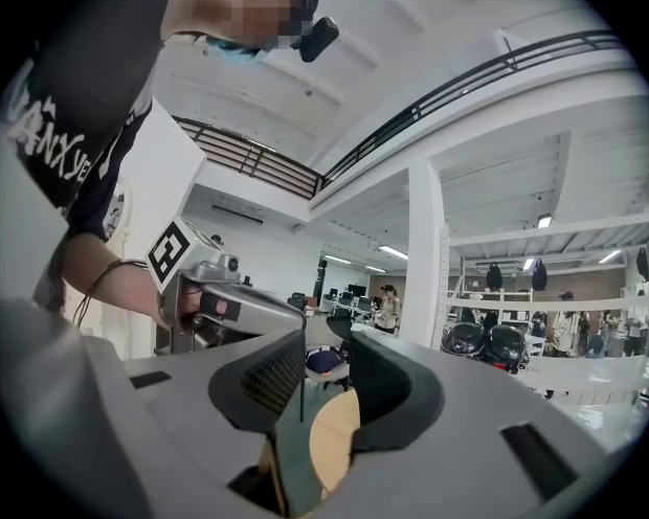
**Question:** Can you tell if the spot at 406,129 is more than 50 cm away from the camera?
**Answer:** Yes

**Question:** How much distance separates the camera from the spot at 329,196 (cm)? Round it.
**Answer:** About 282 cm

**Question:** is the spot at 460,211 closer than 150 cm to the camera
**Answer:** No

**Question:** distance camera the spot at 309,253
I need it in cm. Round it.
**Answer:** About 483 cm

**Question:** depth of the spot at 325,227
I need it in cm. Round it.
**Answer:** About 377 cm

